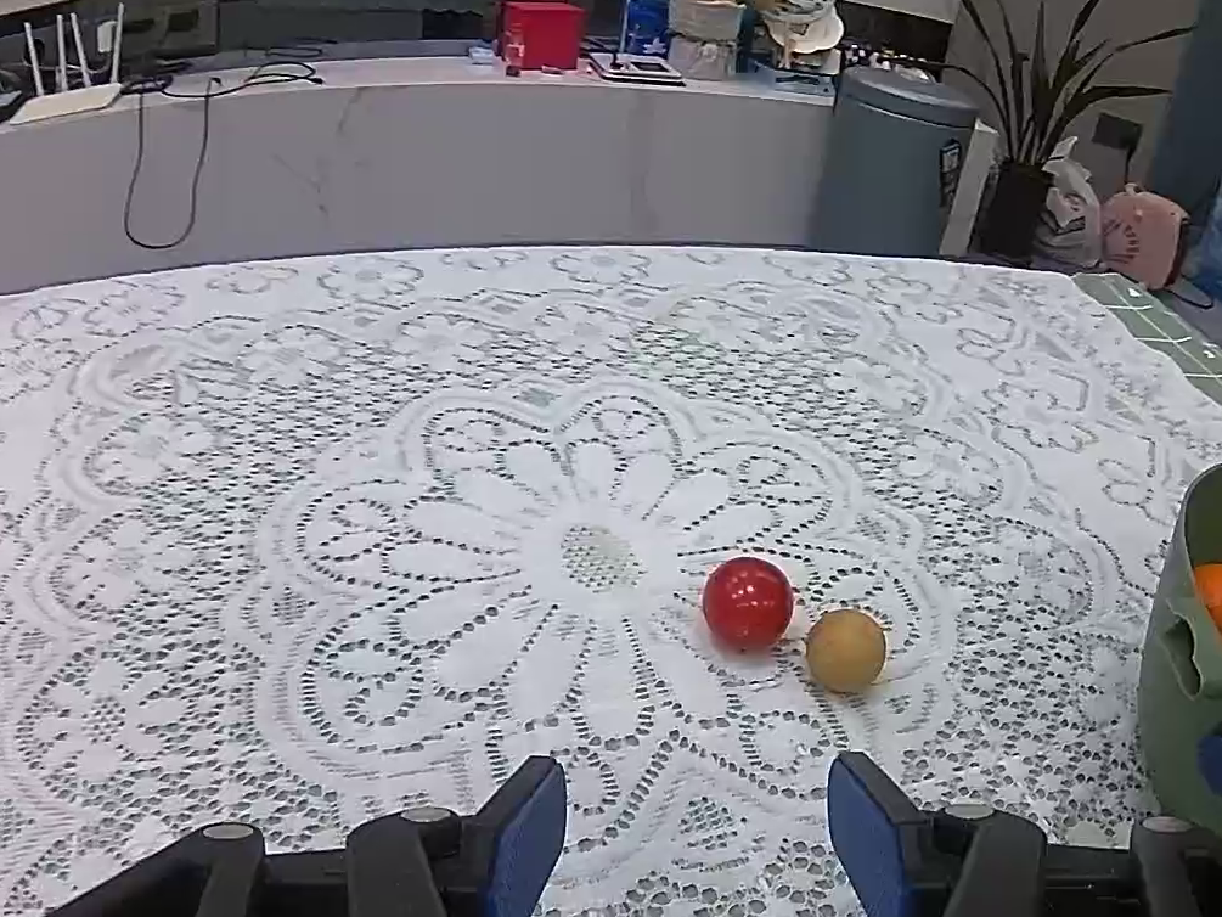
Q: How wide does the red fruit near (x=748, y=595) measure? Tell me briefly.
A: Probably around 2.9 cm.
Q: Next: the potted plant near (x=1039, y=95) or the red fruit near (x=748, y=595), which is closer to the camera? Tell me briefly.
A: The red fruit is the nearer one.
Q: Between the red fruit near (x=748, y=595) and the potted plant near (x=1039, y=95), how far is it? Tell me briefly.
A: My estimate is 191.7 cm.
